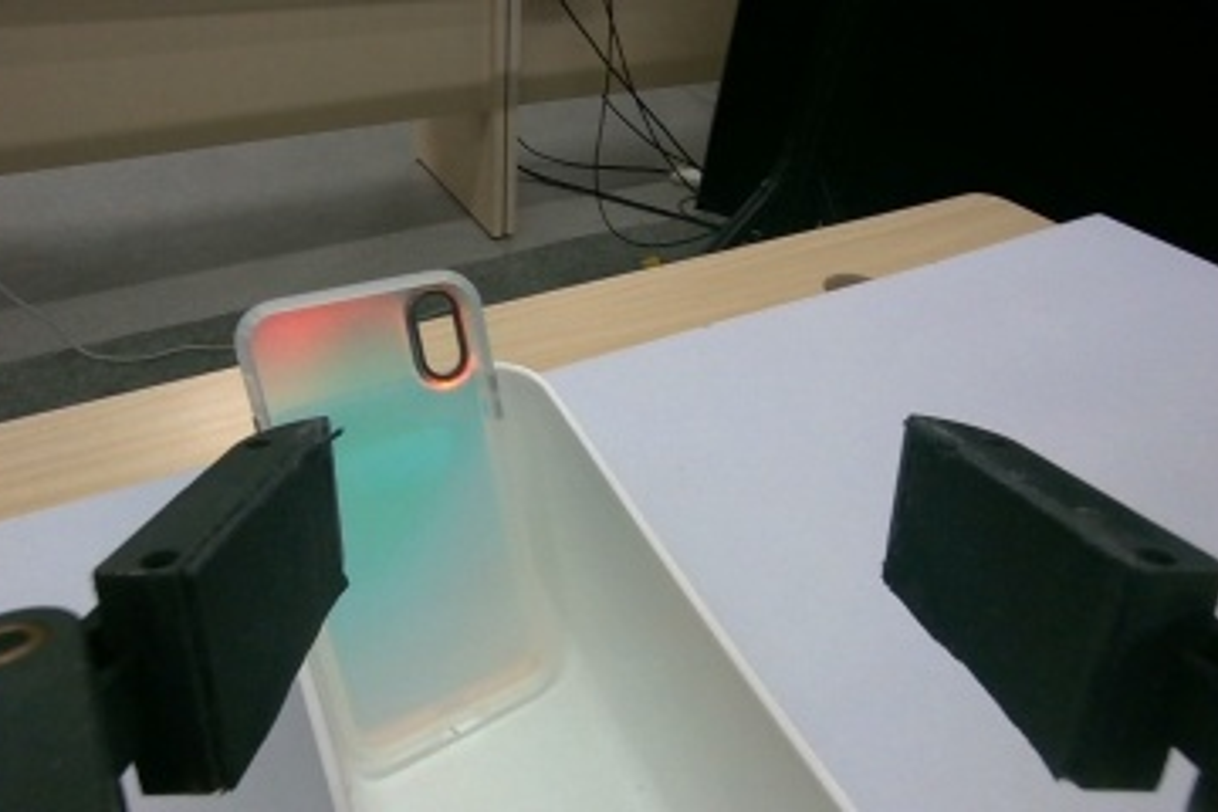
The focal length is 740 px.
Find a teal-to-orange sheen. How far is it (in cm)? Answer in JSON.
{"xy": [407, 509], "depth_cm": 24.7}
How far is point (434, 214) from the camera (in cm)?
194.3
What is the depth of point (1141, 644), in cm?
6.5
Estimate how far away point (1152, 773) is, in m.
0.069
